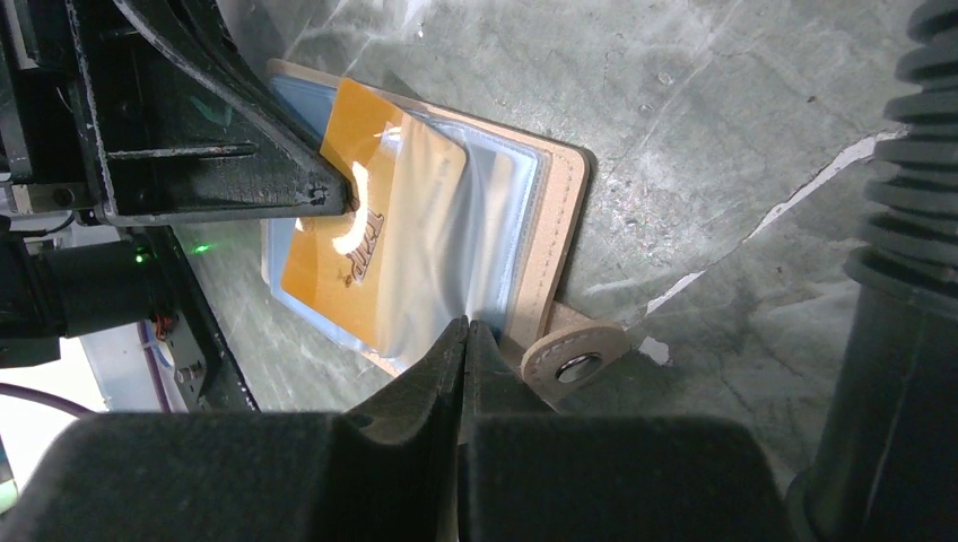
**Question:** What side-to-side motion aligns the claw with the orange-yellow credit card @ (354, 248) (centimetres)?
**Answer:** Left: 4 cm.

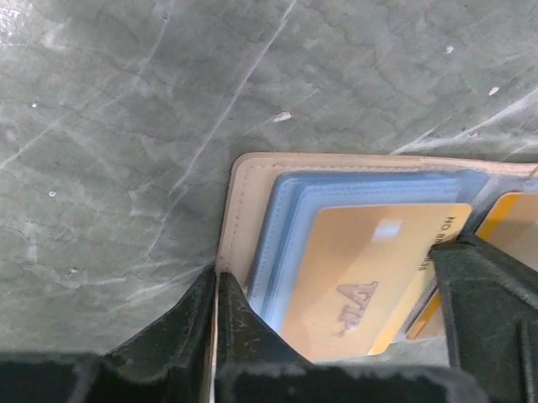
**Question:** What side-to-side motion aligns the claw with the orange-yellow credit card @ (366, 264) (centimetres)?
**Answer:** Right: 5 cm.

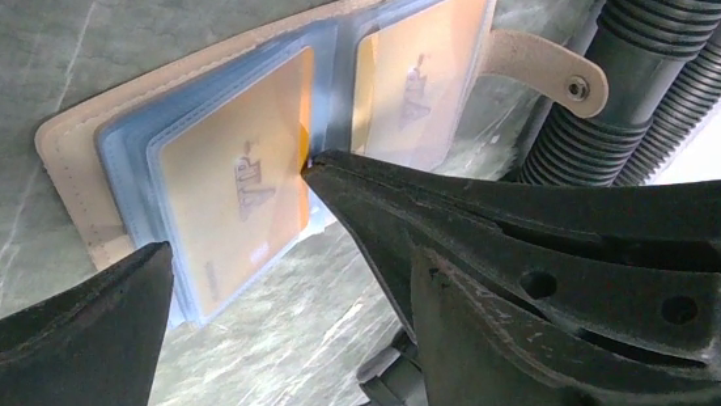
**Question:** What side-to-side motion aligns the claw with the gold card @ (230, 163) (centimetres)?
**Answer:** Left: 2 cm.

